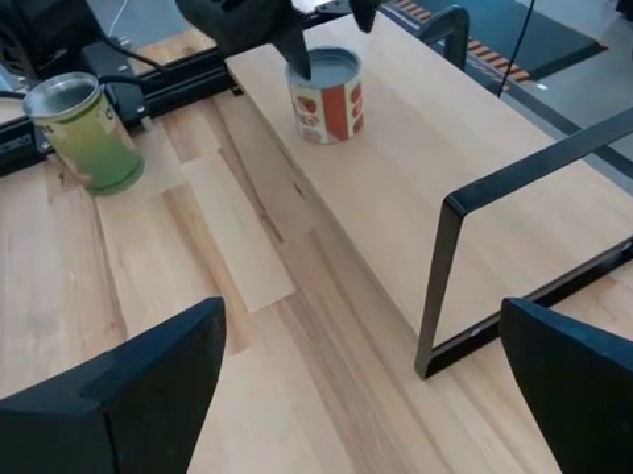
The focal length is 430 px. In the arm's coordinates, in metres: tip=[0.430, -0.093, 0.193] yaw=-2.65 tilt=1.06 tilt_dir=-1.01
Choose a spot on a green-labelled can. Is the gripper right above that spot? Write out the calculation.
Green-labelled can: pixel (85, 129)
Where the gripper would land: below the image
Offset right in the image: about -0.244 m
Offset up in the image: about 0.265 m
Image right, in the arm's axes = (cos(yaw), sin(yaw)) = (cos(-2.65), sin(-2.65)) = (-0.882, -0.472)
Image up, in the arm's axes = (-sin(yaw), cos(yaw)) = (0.472, -0.882)
Move = offset right * image right + offset up * image up = -0.244 * (-0.882, -0.472) + 0.265 * (0.472, -0.882) = (0.340, -0.119) m
Goal = tip + move = (0.430, -0.093) + (0.340, -0.119) = (0.770, -0.212) m
Distance to move = sqrt(0.340^2 + (-0.119)^2) = 0.360 m
Lined up (within 0.02 m)? 0.360 >= 0.02, so no
